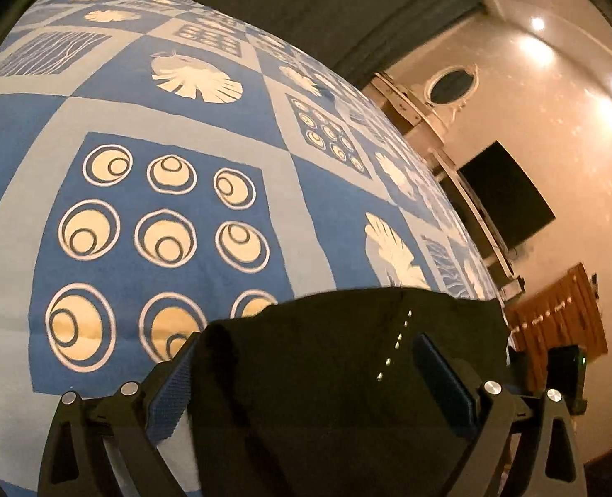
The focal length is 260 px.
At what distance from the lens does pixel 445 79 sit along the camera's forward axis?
211.5cm

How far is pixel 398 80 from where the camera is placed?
2.637 meters

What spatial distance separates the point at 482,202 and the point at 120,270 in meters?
2.097

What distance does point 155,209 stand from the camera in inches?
5.31

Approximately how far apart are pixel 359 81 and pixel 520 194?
2368 millimetres

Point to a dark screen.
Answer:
(506, 197)

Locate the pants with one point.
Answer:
[331, 380]

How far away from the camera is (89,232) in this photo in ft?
0.323

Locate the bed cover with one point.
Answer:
[153,218]

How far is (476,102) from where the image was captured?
74.44 inches

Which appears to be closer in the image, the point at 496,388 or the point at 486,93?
the point at 496,388

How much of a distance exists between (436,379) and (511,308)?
1.680m

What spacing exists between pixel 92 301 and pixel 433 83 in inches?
126.51

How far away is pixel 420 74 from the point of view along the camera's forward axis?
7.978ft

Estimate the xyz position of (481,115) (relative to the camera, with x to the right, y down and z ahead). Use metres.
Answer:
(1.719, -1.360, 1.845)

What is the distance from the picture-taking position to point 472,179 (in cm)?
168.7

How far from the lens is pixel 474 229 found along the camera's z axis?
5.183 feet

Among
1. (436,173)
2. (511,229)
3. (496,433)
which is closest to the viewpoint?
(496,433)

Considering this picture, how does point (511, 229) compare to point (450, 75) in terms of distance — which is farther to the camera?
point (450, 75)

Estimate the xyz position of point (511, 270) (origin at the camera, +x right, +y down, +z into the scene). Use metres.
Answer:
(1.420, 0.124, 1.355)

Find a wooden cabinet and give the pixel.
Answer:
[559, 318]
